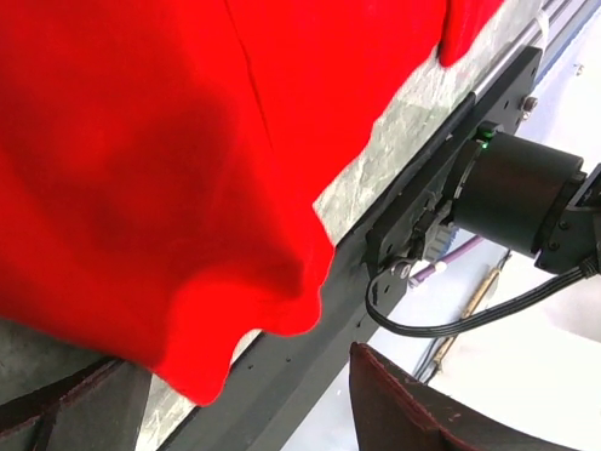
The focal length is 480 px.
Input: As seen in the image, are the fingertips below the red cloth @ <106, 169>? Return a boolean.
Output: True
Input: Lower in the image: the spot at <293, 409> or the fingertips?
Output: The spot at <293, 409>
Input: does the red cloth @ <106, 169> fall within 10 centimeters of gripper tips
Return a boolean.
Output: True
